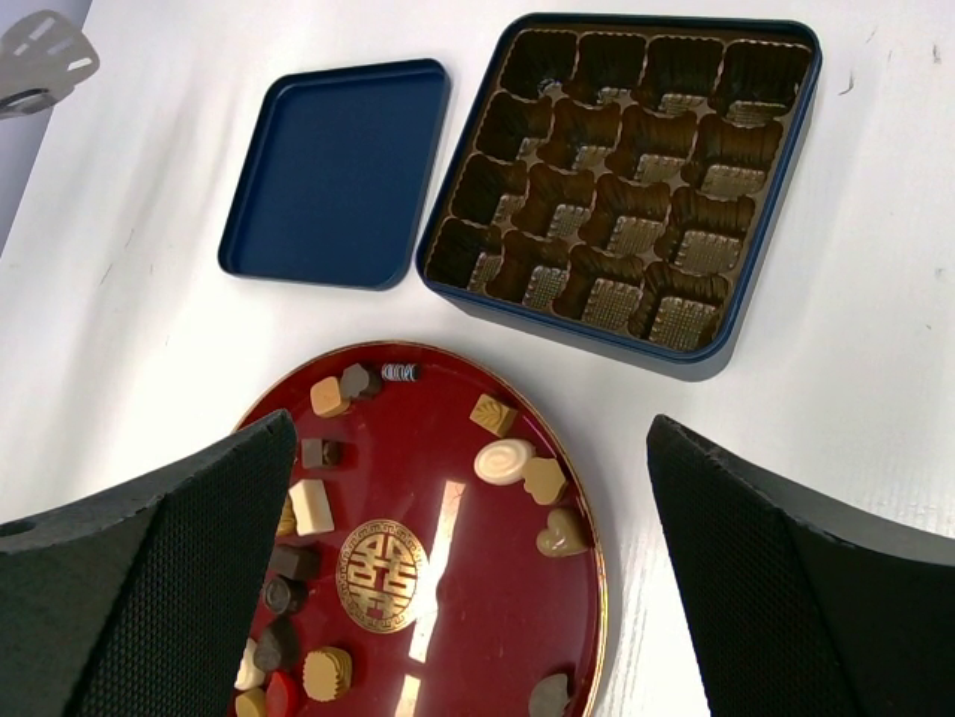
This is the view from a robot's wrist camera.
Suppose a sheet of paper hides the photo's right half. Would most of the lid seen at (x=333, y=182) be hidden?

No

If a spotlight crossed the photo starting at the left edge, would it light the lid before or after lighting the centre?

Before

